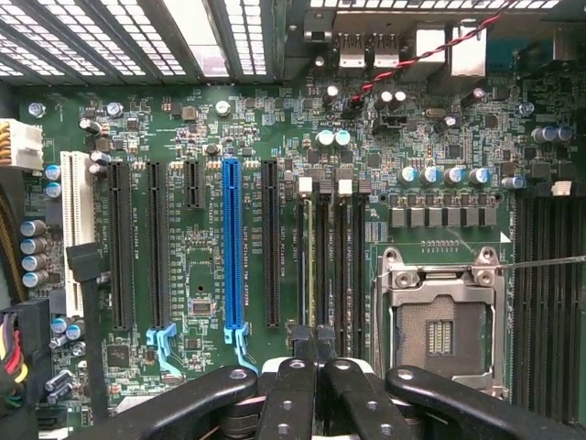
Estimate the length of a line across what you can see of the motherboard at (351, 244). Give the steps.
True size ≈ 30.3 cm
Endpoints: (34, 257), (572, 236)
Size in pixels = √((572 - 34)² + (257 - 236)²) = 538 px
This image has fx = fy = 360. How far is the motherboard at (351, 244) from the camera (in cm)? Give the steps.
Distance from the camera = focal length × true size / size in pixels = 360 × 30.3 / 538 = 20.3 cm
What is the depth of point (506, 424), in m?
0.079
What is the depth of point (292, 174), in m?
0.200
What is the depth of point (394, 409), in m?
0.082
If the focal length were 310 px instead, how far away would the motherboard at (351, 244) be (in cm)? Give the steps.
Distance from the camera = focal length × true size / size in pixels = 310 × 30.3 / 538 = 17.5 cm
